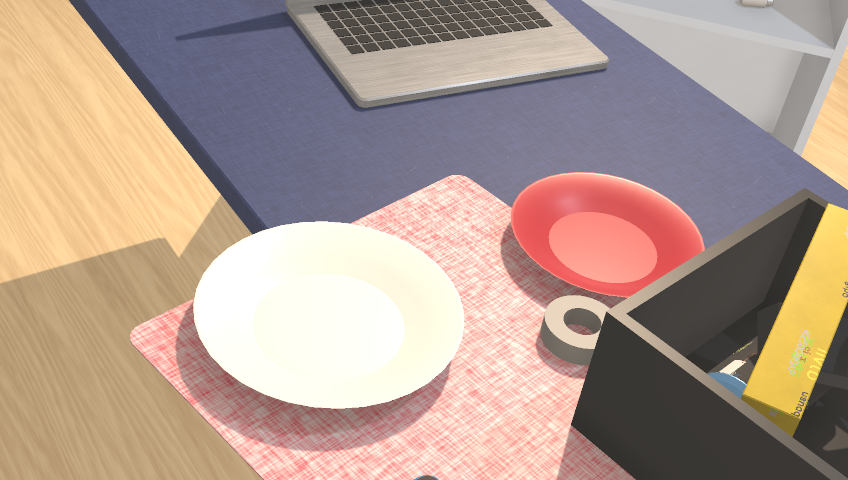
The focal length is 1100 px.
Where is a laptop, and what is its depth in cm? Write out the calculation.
Location: (440, 45)
Opposite edges: (319, 54), (604, 54)
Size in the image = 604 - 319 = 285 px
Physical size ≈ 33.3 cm
Depth = focal length · physical size / size in the image = 1100 · 33.3 / 285 = 128.5 cm
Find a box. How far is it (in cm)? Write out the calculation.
Location: (803, 327)
Opposite edges: (782, 306), (835, 330)
Size in the image = √((835 - 782)² + (330 - 306)²) = 58 px
Physical size ≈ 3.8 cm
Depth = focal length · physical size / size in the image = 1100 · 3.8 / 58 = 72.1 cm
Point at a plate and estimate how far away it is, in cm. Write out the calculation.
Location: (328, 315)
Opposite edges: (193, 304), (463, 325)
Size in the image = √((463 - 193)² + (325 - 304)²) = 271 px
Physical size ≈ 21.3 cm
Depth = focal length · physical size / size in the image = 1100 · 21.3 / 271 = 86.5 cm
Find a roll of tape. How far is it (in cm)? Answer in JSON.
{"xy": [565, 337], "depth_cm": 89.0}
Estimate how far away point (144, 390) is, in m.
1.87
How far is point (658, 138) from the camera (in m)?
1.18
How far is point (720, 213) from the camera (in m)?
1.08
